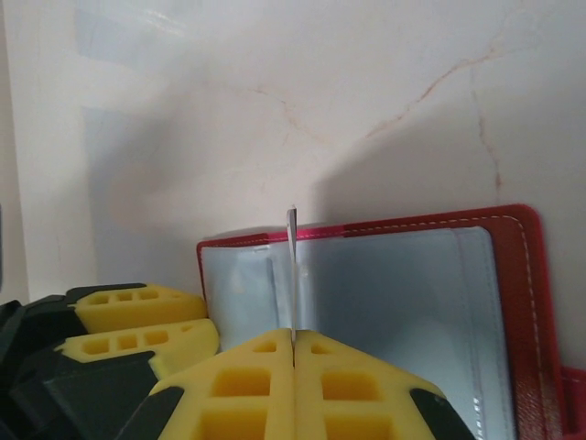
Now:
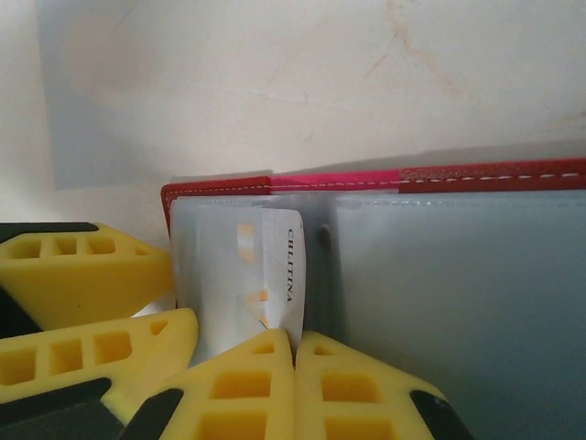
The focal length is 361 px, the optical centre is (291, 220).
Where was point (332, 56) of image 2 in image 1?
[266, 140]
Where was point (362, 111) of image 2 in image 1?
[284, 164]
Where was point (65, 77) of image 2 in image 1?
[116, 197]
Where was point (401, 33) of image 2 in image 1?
[293, 121]
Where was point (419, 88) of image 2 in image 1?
[306, 144]
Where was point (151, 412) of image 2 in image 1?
on the gripper
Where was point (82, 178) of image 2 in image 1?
[128, 266]
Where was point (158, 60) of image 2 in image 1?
[176, 168]
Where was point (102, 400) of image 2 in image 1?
[148, 361]
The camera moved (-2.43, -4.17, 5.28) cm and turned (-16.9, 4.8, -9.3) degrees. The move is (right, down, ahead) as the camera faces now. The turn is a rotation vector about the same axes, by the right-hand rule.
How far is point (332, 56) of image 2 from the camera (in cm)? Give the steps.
Match in image 1: (266, 140)
Lens distortion: small
With the camera's turn undone = (266, 140) rotated by (16.9, -4.8, 9.3) degrees = (255, 10)
Disparity in x = 255 - 332 = -77 px
Pixels from centre = 255 - 291 = -36 px
Depth = (focal length · move right - pixels from centre · move ahead) / disparity = (361 · (-2.43) - (-36) · 5.28) / (-77) = (-877.23 - (-190.08)) / (-77) = -687.15 / (-77) = 8.9 cm
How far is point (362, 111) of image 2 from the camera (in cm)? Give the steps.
Match in image 1: (284, 164)
Lens distortion: small
With the camera's turn undone = (284, 164) rotated by (16.9, -4.8, 9.3) degrees = (271, 43)
Disparity in x = 271 - 362 = -91 px
Pixels from centre = 271 - 291 = -20 px
Depth = (focal length · move right - pixels from centre · move ahead) / disparity = (361 · (-2.43) - (-20) · 5.28) / (-91) = (-877.23 - (-105.6)) / (-91) = -771.63 / (-91) = 8.5 cm
